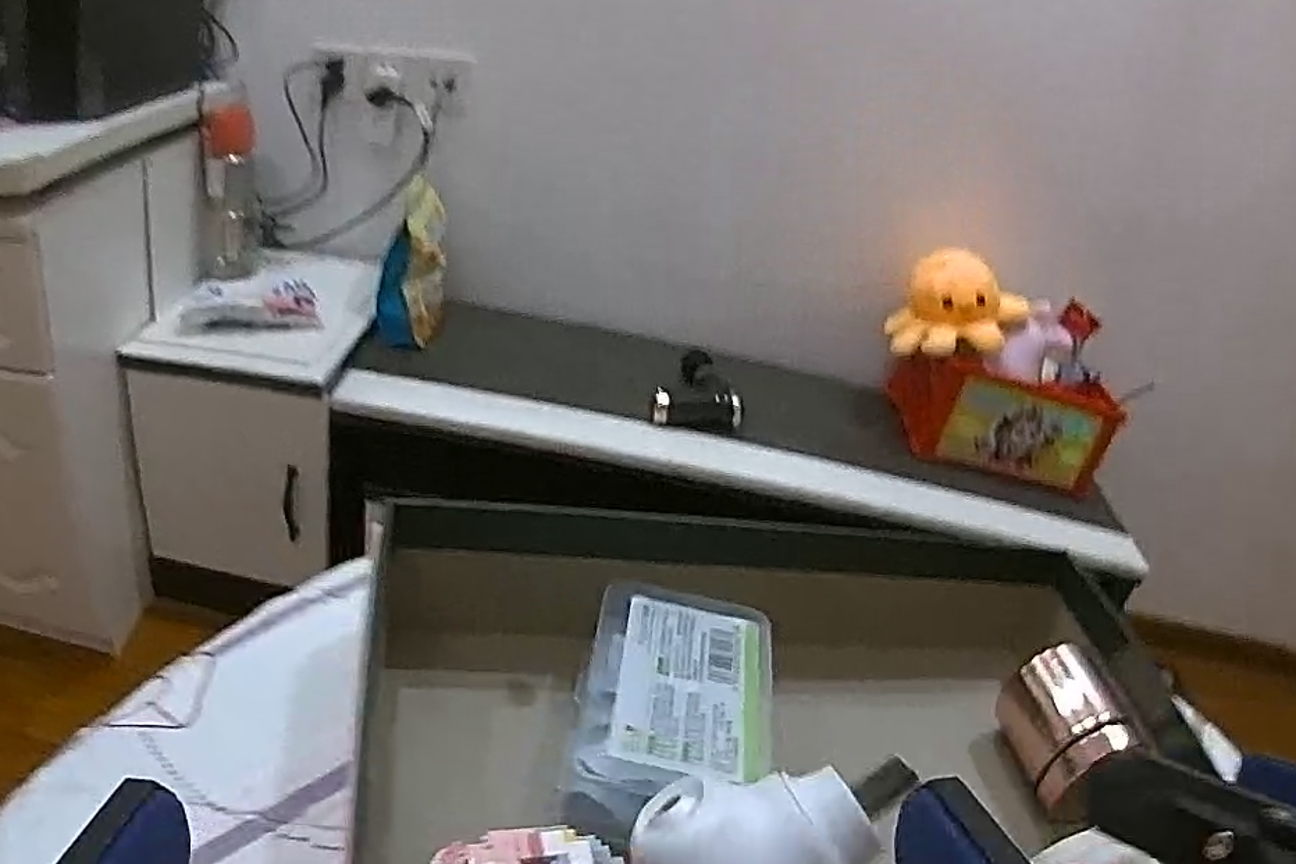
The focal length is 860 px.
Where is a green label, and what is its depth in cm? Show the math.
Location: (675, 696)
Edges: (619, 678), (762, 700)
Span in pixels = √((762 − 619)² + (700 − 678)²) = 145 px
Physical span ≈ 4.6 cm
Depth = focal length × physical span ÷ span in pixels = 860 × 4.6 ÷ 145 = 27.3 cm
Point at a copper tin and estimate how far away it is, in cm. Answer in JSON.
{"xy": [1071, 724], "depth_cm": 25.7}
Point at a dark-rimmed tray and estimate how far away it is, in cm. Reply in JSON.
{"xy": [359, 738], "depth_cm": 19.8}
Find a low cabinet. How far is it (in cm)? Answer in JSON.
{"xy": [695, 445], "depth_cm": 106.1}
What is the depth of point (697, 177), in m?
1.168
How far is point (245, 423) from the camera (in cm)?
106.1
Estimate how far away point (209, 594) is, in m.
1.260
